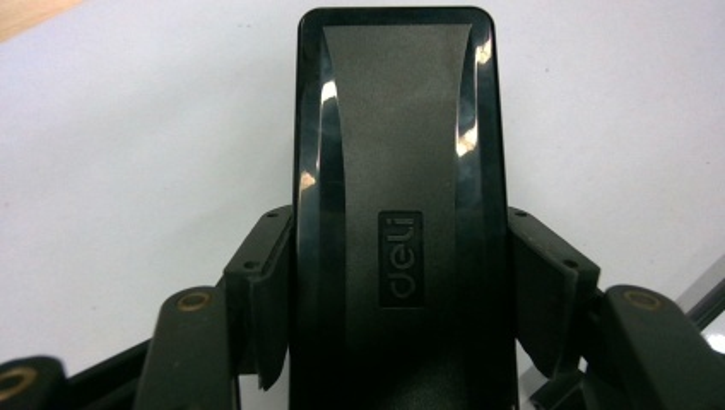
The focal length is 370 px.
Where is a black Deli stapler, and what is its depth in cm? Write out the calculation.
Location: (397, 212)
Edge pixels: (294, 208), (503, 208)
Size in the image = 503 − 294 = 209 px
Physical size ≈ 4.4 cm
Depth = focal length × physical size ÷ size in the image = 370 × 4.4 ÷ 209 = 7.8 cm
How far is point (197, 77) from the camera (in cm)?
14.3
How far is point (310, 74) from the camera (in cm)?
8.2
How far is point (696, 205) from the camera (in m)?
0.133
